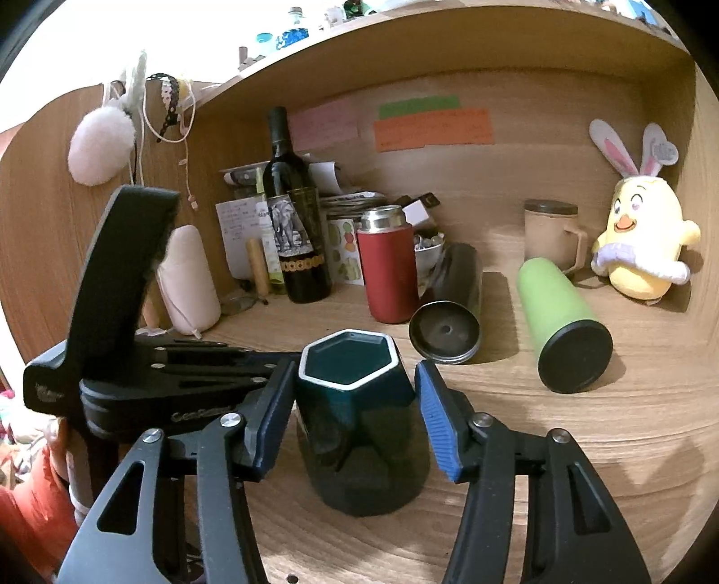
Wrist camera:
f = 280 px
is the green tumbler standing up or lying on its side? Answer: lying on its side
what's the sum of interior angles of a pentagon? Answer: 540 degrees
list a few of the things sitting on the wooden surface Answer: wine bottle, red flask, green tumbler, mug, plush toy, dark teal cup
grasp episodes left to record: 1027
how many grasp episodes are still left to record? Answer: There are 1027 grasp episodes left to record.
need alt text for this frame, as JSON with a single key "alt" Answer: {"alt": "Robot gripper around a dark faceted cup on a wooden desk, with bottles, tumblers and a yellow plush toy behind"}
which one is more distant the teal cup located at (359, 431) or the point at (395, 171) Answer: the point at (395, 171)
